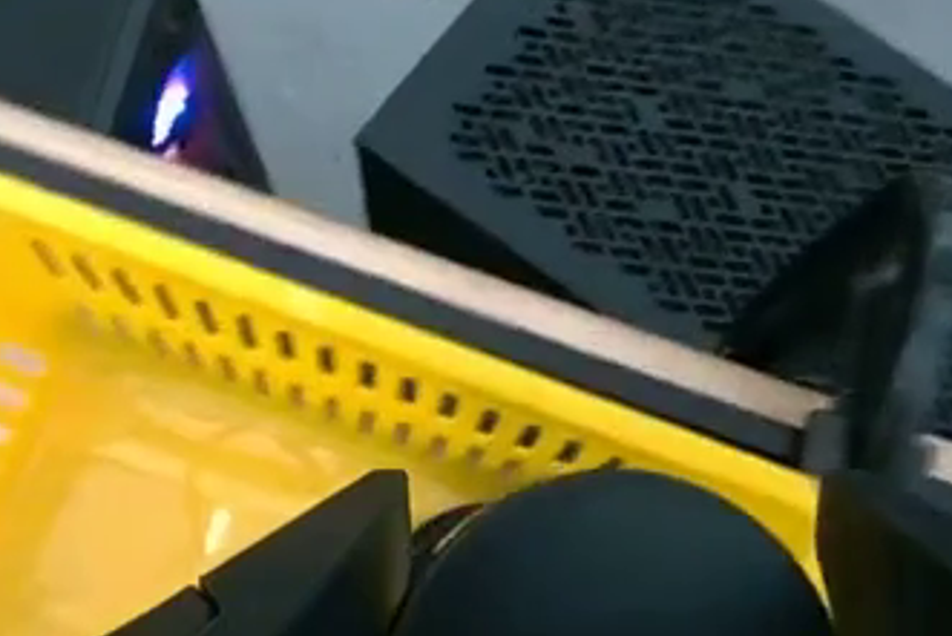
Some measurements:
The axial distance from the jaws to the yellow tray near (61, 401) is 0.07 metres.
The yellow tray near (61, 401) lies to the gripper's left.
